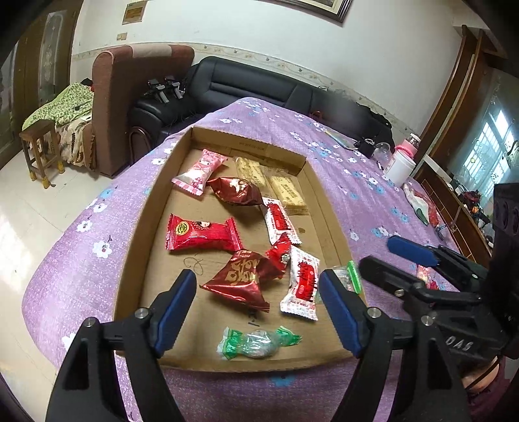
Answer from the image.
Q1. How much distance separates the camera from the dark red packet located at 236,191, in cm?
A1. Approximately 21.3 centimeters

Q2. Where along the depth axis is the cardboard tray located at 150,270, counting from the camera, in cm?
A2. Approximately 15.0 centimeters

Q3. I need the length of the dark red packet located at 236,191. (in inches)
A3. Approximately 2.3 inches

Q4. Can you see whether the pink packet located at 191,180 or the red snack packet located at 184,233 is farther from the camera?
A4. The pink packet

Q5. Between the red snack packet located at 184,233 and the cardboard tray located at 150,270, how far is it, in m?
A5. Approximately 0.046 meters

